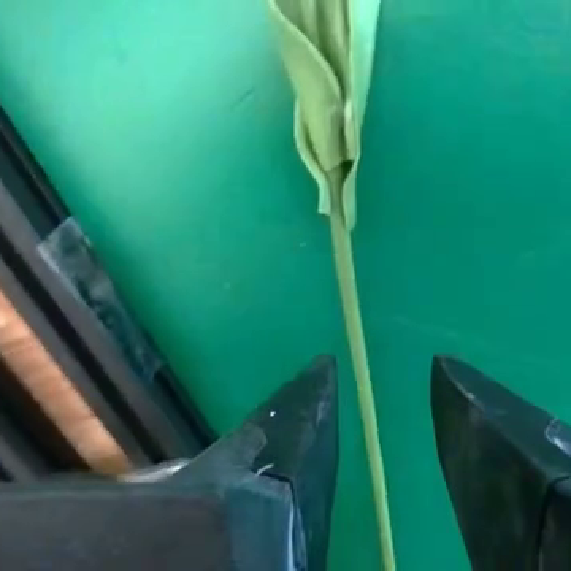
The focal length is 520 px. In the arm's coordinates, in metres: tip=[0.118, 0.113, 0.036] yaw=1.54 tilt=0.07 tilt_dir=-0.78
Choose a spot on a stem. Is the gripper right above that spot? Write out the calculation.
Stem: at (348, 302)
Where the gripper would land: (377, 285)
Offset right in the image ~ -0.009 m
Offset up in the image ~ -0.005 m
Image right, in the arm's axes = (cos(yaw), sin(yaw)) = (cos(1.54), sin(1.54)) = (0.031, 1.000)
Image up, in the arm's axes = (-sin(yaw), cos(yaw)) = (-1.000, 0.031)
Move = offset right * image right + offset up * image up = -0.009 * (0.031, 1.000) + (-0.005) * (-1.000, 0.031) = (0.005, -0.009) m
Target = tip + move = (0.118, 0.113) + (0.005, -0.009) = (0.123, 0.104) m
Distance to move = sqrt(0.005**2 + (-0.009)**2) = 0.010 m
Lined up (within 0.02 m)? 0.010 < 0.02, so yes
